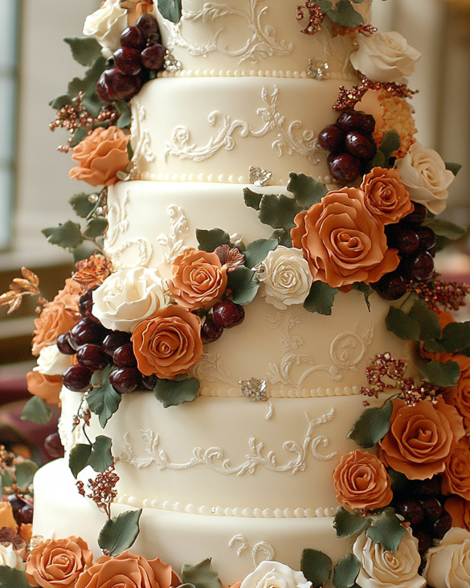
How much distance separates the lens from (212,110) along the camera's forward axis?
85.3 inches

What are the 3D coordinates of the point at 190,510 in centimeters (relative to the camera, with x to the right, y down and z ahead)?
(-8, 41, 207)

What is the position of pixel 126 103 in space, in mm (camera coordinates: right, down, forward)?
(-239, -420, 2362)

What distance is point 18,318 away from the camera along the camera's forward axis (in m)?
7.20

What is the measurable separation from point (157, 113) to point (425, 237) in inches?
24.2

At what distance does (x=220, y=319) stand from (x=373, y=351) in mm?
348

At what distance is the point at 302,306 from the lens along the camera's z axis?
208cm

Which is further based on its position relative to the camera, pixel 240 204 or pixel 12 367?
pixel 12 367

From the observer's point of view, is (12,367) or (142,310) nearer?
(142,310)

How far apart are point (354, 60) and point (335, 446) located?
0.80 meters

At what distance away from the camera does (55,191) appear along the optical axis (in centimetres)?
796

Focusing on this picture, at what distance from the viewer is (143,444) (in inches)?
83.0

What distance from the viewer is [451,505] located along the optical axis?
7.13 ft

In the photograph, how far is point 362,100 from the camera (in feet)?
7.18

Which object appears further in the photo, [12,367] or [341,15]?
[12,367]

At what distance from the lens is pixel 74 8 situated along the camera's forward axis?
25.4 ft

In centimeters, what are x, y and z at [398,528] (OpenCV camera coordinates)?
(30, 43, 198)

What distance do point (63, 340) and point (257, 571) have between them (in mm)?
606

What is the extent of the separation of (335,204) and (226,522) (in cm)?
63

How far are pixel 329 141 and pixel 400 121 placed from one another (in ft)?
0.60

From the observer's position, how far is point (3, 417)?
393 centimetres
